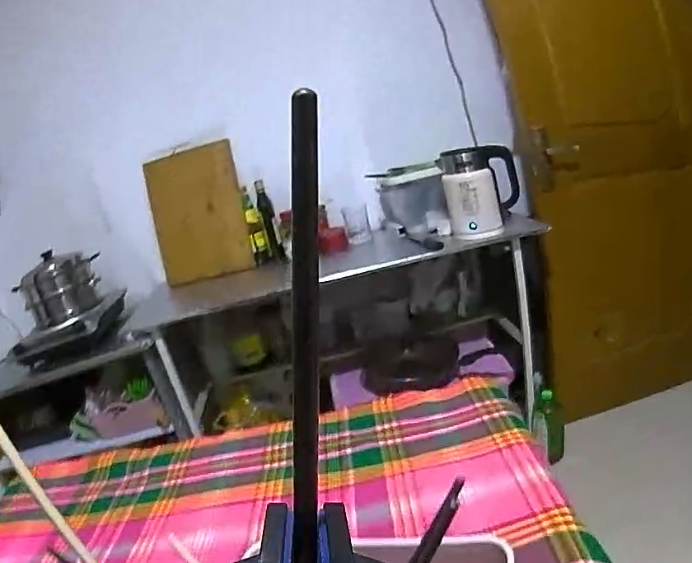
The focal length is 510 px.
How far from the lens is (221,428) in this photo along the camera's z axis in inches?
60.32

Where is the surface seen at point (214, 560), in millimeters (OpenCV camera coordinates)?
(-124, 262, 418)

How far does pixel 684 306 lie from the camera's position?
156.0 centimetres

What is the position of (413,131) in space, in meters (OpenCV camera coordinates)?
(0.230, -0.515, 1.670)

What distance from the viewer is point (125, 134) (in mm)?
1571

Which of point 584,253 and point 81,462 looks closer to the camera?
point 81,462

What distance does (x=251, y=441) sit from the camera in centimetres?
63.1

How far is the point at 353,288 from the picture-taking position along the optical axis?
65.87 inches

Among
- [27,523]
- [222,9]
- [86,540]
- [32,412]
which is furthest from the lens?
[222,9]

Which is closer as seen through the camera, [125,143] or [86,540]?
[86,540]

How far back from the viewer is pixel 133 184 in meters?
1.609

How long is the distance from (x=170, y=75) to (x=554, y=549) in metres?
1.685

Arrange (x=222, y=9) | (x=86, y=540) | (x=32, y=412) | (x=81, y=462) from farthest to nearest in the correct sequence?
(x=222, y=9), (x=32, y=412), (x=81, y=462), (x=86, y=540)

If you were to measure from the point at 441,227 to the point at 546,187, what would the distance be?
338mm

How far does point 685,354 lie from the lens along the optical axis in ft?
5.290

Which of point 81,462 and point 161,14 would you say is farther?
point 161,14

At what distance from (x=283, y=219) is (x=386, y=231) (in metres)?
0.334

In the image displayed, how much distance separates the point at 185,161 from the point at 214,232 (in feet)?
0.856

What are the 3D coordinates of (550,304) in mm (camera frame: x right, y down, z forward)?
(628, 48, 1475)

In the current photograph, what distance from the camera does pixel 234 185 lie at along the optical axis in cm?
158.9

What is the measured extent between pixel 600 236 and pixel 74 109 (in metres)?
1.758

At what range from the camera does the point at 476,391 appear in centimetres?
63.2

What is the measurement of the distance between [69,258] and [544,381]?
1.551 meters
